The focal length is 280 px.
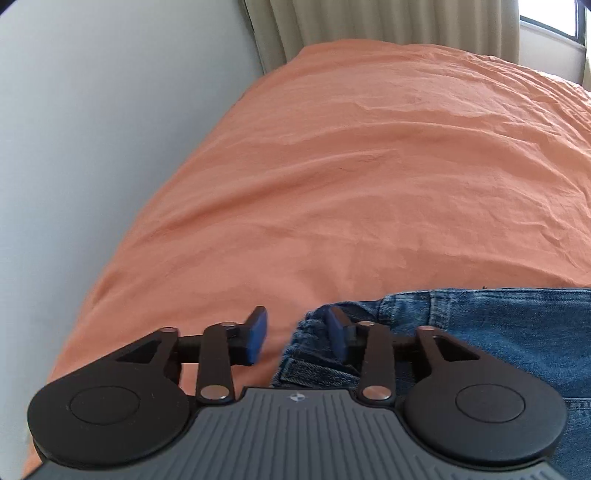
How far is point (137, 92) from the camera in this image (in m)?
0.679

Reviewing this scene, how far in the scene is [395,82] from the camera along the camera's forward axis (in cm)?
40.7

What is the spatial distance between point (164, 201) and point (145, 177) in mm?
628

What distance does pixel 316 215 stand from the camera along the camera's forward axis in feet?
0.798

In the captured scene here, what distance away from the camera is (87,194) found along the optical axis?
59.1 centimetres

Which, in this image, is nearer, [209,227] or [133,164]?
[209,227]

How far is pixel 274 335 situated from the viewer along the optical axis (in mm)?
179

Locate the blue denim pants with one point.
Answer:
[498, 332]

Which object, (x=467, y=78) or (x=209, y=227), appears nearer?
(x=209, y=227)

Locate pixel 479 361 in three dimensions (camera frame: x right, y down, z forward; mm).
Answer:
(55, 34, 65)

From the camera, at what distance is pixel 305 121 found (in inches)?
13.68

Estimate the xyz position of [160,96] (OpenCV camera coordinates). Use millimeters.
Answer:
(-478, -524, 772)

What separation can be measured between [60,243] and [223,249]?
24.44 inches

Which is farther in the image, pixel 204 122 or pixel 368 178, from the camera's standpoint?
pixel 204 122

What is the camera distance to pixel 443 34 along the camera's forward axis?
0.883 meters

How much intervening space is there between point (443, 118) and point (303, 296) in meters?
0.298

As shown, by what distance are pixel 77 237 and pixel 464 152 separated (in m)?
0.850

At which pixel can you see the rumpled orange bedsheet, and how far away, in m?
(351,166), 0.276 m

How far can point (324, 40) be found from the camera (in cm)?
111.7
